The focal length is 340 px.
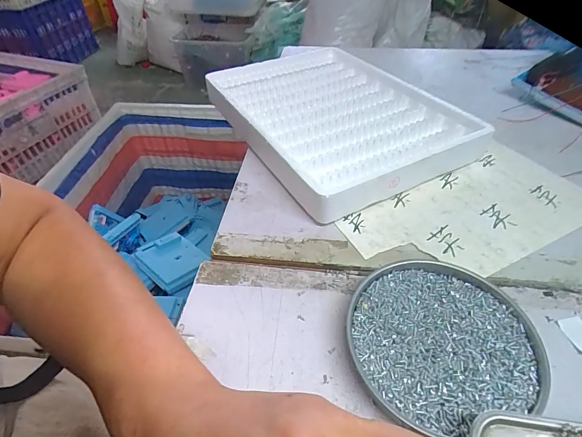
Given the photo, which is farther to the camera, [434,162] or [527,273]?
[434,162]

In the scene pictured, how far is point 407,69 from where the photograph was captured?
2.155 feet

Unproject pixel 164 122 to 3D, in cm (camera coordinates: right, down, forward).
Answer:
(-42.8, -32.3, 114.0)

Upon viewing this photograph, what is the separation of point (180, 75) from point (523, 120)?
2.175m

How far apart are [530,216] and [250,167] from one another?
0.316m

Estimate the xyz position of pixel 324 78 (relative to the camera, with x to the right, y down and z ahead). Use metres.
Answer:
(0.054, -0.227, 0.546)

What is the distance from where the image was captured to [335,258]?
32.0cm

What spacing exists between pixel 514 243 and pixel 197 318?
1.001 feet

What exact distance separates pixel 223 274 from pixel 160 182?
110.3 centimetres

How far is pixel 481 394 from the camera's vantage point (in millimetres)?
230

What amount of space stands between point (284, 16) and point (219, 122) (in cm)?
106.2

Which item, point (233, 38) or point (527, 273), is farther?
point (233, 38)

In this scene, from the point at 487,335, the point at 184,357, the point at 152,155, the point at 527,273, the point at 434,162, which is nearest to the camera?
the point at 184,357

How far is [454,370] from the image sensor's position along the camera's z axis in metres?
0.246

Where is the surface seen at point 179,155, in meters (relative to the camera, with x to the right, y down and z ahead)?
(-0.405, -0.227, 1.222)

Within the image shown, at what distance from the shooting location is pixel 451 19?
1646 mm

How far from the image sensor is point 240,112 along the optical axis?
44.1 centimetres

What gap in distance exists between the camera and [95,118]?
4.841ft

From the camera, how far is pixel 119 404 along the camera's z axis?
6.36 inches

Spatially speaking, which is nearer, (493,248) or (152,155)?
(493,248)

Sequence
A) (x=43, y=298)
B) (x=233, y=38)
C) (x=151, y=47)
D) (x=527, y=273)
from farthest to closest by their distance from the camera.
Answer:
(x=151, y=47), (x=233, y=38), (x=527, y=273), (x=43, y=298)

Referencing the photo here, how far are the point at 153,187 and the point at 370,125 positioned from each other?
3.589ft

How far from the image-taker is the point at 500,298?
0.891ft
